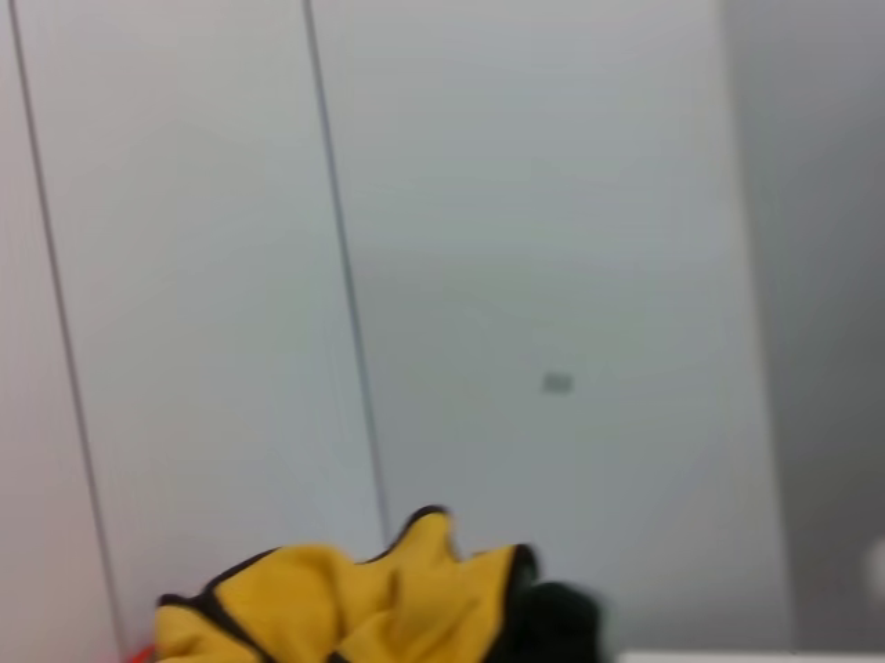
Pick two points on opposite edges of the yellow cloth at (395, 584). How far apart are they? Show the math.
True span: about 17.3 cm
Edges: (209, 584), (512, 584)
Apparent span = 512 - 209 = 303 px
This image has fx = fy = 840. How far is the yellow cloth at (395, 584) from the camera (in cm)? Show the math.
Distance from the camera = focal length * true span / apparent span = 840 * 17.3 / 303 = 48.0 cm
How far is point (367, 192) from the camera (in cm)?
81.6
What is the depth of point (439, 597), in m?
0.445
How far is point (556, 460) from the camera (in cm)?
82.7
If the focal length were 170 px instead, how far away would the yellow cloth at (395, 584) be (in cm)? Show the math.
Distance from the camera = focal length * true span / apparent span = 170 * 17.3 / 303 = 9.7 cm
